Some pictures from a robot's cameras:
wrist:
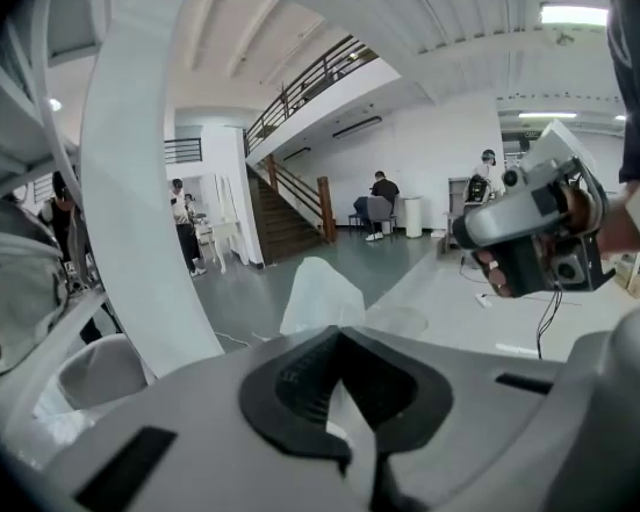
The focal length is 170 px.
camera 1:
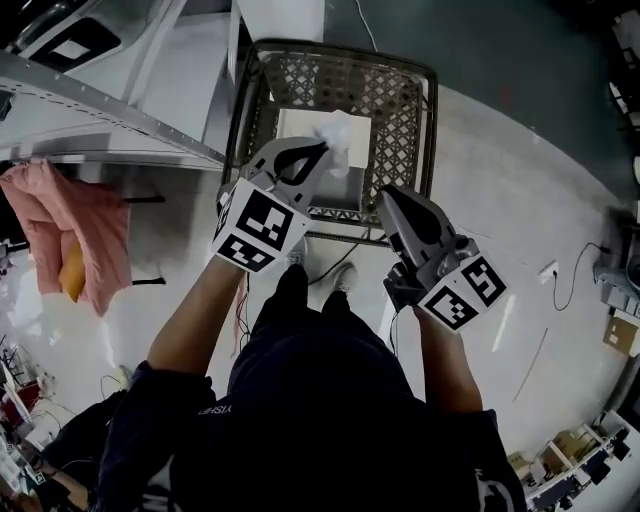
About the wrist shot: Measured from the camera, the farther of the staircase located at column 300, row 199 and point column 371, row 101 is the staircase located at column 300, row 199.
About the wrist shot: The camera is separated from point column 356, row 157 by 3.63 m.
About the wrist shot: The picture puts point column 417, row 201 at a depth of 2.68 m.
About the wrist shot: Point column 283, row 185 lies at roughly 4.07 m from the camera.
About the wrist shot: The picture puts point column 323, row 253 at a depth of 2.80 m.
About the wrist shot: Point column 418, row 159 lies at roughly 2.70 m from the camera.
